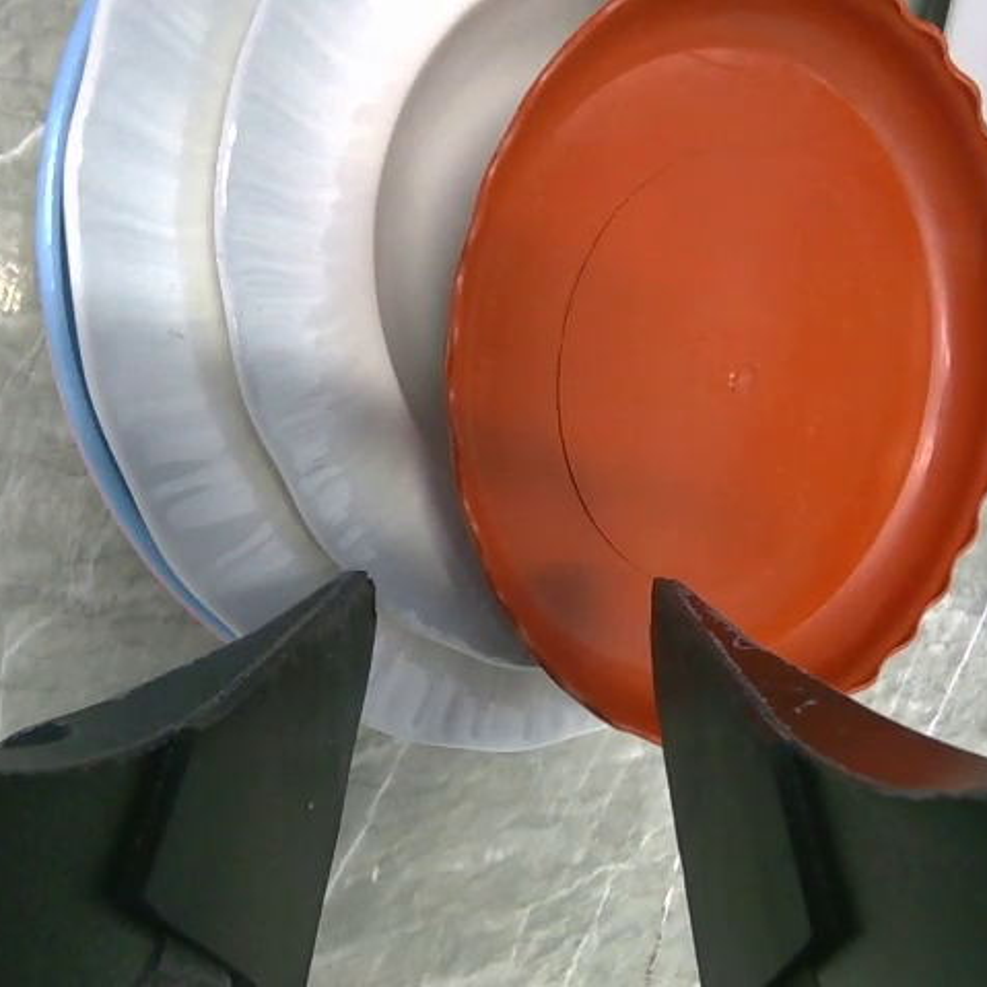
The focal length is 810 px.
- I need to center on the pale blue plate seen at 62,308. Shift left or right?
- Left
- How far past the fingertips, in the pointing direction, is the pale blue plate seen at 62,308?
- Roughly 1.9 centimetres
